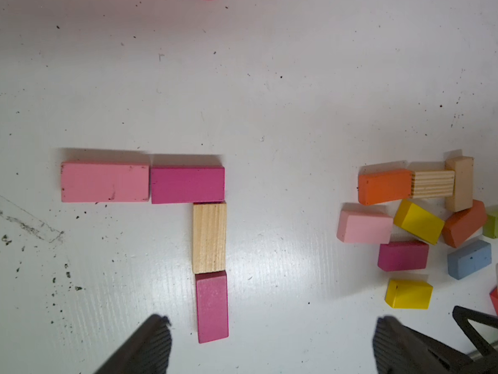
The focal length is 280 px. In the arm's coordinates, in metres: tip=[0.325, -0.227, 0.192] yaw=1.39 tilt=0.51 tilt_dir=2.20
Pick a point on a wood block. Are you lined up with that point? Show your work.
Wood block: at (209, 214)
Spot straight below the gripper: (208, 212)
Error right in the image: about 0.001 m
Error up in the image: about -0.002 m
Image right, in the arm's axes = (cos(yaw), sin(yaw)) = (cos(1.39), sin(1.39)) = (0.180, 0.984)
Image up, in the arm's axes = (-sin(yaw), cos(yaw)) = (-0.984, 0.180)
Move = error right * image right + error up * image up = 0.001 * (0.180, 0.984) + (-0.002) * (-0.984, 0.180) = (0.002, 0.001) m
Goal = tip + move = (0.325, -0.227) + (0.002, 0.001) = (0.327, -0.226) m
Distance to move = sqrt(0.002^2 + 0.001^2) = 0.002 m
Lined up (within 0.02 m)? 0.002 < 0.02, so yes
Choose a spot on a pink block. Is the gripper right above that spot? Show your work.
Pink block: at (92, 183)
Spot straight below the gripper: (208, 212)
Error right in the image: about -0.086 m
Error up in the image: about 0.029 m
Image right, in the arm's axes = (cos(yaw), sin(yaw)) = (cos(1.39), sin(1.39)) = (0.180, 0.984)
Image up, in the arm's axes = (-sin(yaw), cos(yaw)) = (-0.984, 0.180)
Move = error right * image right + error up * image up = -0.086 * (0.180, 0.984) + 0.029 * (-0.984, 0.180) = (-0.044, -0.079) m
Goal = tip + move = (0.325, -0.227) + (-0.044, -0.079) = (0.281, -0.306) m
Distance to move = sqrt((-0.044)^2 + (-0.079)^2) = 0.090 m
Lined up (within 0.02 m)? 0.090 >= 0.02, so no
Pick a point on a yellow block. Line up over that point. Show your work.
Yellow block: at (415, 219)
Spot straight below the gripper: (208, 212)
Error right in the image: about 0.229 m
Error up in the image: about -0.026 m
Image right, in the arm's axes = (cos(yaw), sin(yaw)) = (cos(1.39), sin(1.39)) = (0.180, 0.984)
Image up, in the arm's axes = (-sin(yaw), cos(yaw)) = (-0.984, 0.180)
Move = error right * image right + error up * image up = 0.229 * (0.180, 0.984) + (-0.026) * (-0.984, 0.180) = (0.067, 0.221) m
Goal = tip + move = (0.325, -0.227) + (0.067, 0.221) = (0.392, -0.006) m
Distance to move = sqrt(0.067^2 + 0.221^2) = 0.231 m
Lined up before the move (within 0.02 m)? 0.231 >= 0.02, so no
